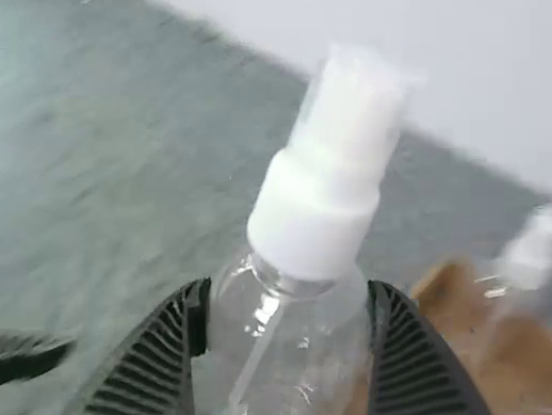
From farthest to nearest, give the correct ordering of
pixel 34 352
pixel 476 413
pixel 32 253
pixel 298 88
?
pixel 298 88 > pixel 32 253 > pixel 34 352 > pixel 476 413

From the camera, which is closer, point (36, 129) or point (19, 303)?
point (19, 303)

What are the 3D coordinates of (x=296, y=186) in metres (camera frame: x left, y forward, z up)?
(-0.004, 0.091, 0.004)

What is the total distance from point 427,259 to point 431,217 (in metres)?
0.045

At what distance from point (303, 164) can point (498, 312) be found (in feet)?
0.730

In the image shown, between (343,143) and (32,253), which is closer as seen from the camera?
(343,143)

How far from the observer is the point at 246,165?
425 mm

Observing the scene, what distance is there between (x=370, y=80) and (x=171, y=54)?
1.580 feet

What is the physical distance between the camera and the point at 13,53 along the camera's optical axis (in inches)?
19.86

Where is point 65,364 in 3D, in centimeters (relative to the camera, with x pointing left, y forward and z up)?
(12.9, 30.9, -9.6)

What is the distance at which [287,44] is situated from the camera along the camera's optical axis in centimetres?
51.0

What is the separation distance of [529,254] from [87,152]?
0.352m

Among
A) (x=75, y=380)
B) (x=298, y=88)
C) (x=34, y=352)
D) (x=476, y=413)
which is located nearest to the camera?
(x=476, y=413)

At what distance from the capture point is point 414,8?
405 millimetres

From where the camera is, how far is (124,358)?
9.2 centimetres

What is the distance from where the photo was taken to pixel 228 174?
41.7 cm

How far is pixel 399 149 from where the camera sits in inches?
17.89

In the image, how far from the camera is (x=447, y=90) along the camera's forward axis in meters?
0.434

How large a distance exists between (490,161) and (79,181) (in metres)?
0.370

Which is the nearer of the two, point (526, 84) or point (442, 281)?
point (442, 281)

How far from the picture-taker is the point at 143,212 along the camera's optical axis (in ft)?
1.263

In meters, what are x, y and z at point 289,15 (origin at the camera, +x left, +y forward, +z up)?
(-0.014, 0.486, 0.195)

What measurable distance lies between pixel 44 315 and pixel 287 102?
11.21 inches
